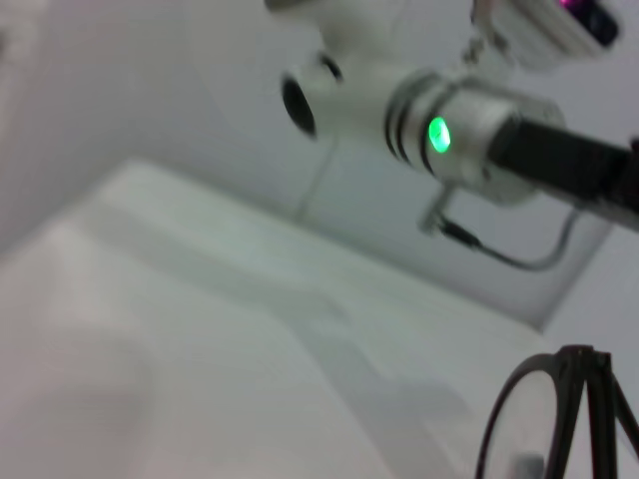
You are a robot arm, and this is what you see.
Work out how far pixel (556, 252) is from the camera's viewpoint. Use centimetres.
Judging by eye, pixel (556, 252) is 84.2 centimeters from the camera.
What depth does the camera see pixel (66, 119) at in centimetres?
Along the camera's viewing axis, pixel (66, 119) is 76.3 centimeters out.
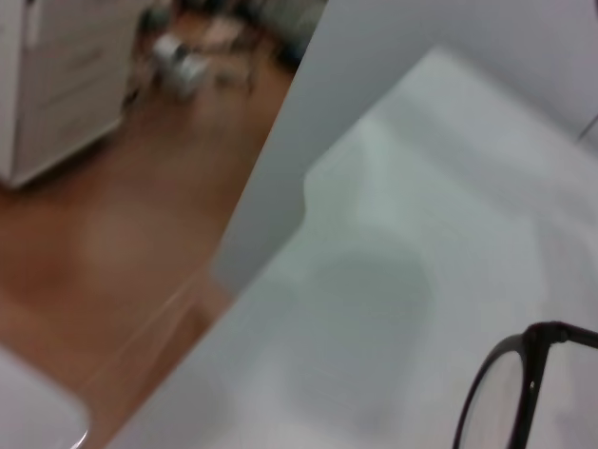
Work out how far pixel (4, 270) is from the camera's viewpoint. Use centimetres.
Judging by eye, pixel (4, 270) is 121.9 centimeters from the camera.
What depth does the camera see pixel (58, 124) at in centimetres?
Along the camera's viewing axis, pixel (58, 124) is 134.7 centimeters out.
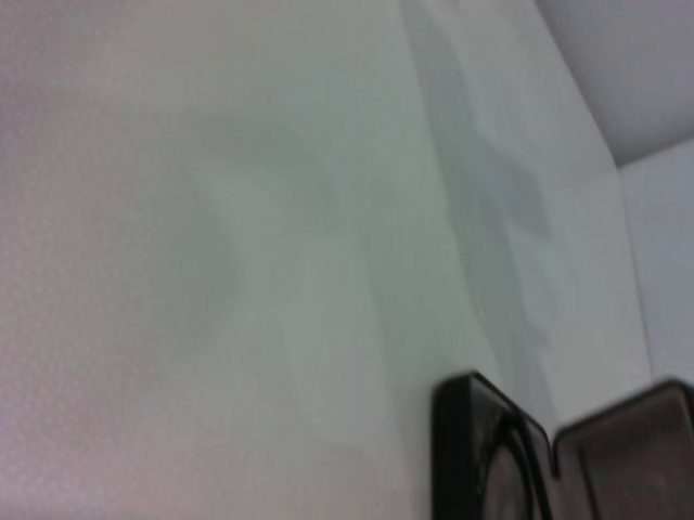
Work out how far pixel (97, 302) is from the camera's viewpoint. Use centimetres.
Judging by eye, pixel (97, 302) is 14.0 centimeters from the camera.
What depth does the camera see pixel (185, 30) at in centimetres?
Along the camera's viewing axis, pixel (185, 30) is 18.9 centimeters out.
